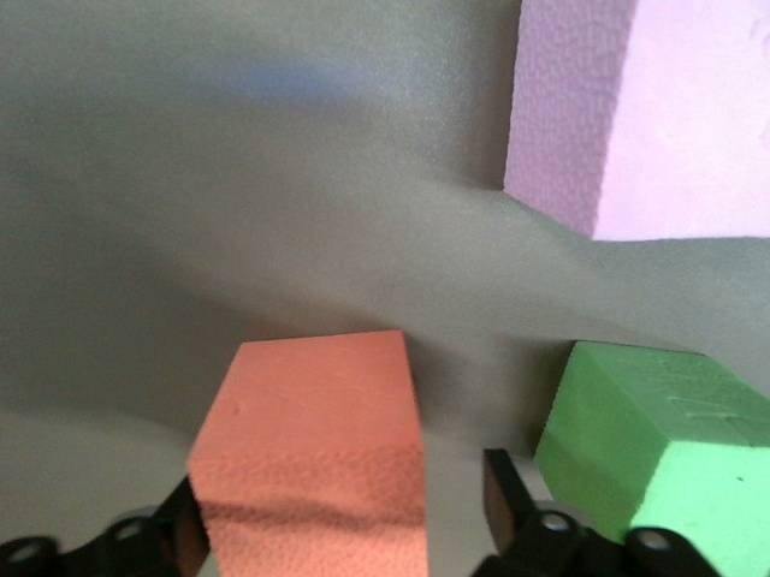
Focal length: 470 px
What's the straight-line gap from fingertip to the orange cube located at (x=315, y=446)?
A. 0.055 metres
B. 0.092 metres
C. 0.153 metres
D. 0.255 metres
A
